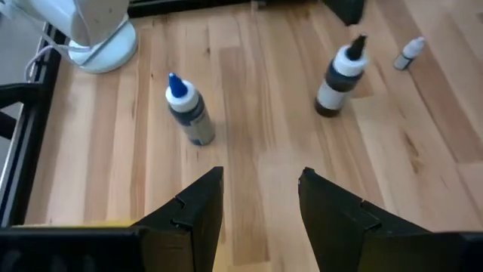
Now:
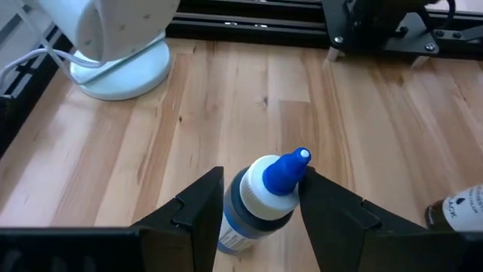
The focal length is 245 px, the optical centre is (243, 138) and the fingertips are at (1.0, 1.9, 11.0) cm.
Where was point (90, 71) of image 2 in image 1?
[84, 55]
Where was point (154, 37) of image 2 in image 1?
[121, 20]
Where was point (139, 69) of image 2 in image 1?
[117, 46]
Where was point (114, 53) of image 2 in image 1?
[97, 38]
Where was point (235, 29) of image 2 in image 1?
[179, 1]
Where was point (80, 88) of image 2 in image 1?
[80, 68]
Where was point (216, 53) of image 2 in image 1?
[169, 23]
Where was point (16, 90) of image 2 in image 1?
[41, 77]
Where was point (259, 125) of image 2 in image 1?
[205, 68]
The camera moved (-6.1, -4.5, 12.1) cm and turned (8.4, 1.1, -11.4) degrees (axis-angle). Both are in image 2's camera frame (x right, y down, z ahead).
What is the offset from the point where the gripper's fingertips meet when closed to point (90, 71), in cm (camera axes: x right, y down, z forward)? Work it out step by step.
Same point in image 1: (84, 55)
Lens distortion: small
Corrected for the turn = (84, 55) rotated by (-8.4, -1.1, 11.4) degrees = (100, 64)
Shift in x = 100 − 90 = 10 px
Pixels from centre = 100 − 243 = -143 px
Depth = (focal length × move right − pixels from centre × move ahead) / shift = (245 × (-6.1) − (-143) × 12.1) / 10 = (-1494.5 − (-1730.3)) / 10 = 235.8 / 10 = 23.6 cm
Right of the camera ≈ -14.9 cm
Down from the camera ≈ -6.5 cm
From the fingertips = (right, down, depth) − fingertips = (-14.9, -6.5, 23.6) − (1.0, 1.9, 11.0) = (-15.9, -8.4, 12.6) cm
Between the fingers? no
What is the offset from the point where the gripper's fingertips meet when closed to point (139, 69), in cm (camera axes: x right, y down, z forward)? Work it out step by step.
Same point in image 1: (117, 46)
Lens distortion: small
Corrected for the turn = (117, 46) rotated by (-8.4, -1.1, 11.4) degrees = (134, 62)
Shift in y = 62 − 69 = -7 px, too small to triangulate
Depth ≈ 25.6 cm
Right of the camera = (x − centre x) × depth / focal length = (139 − 243) × 25.6 / 245 = -10.9 cm
Down from the camera = (y − centre y) × depth / focal length = (69 − 138) × 25.6 / 245 = -7.2 cm
From the fingertips = (right, down, depth) − fingertips = (-10.9, -7.2, 25.6) − (1.0, 1.9, 11.0) = (-11.9, -9.1, 14.6) cm
Between the fingers? no
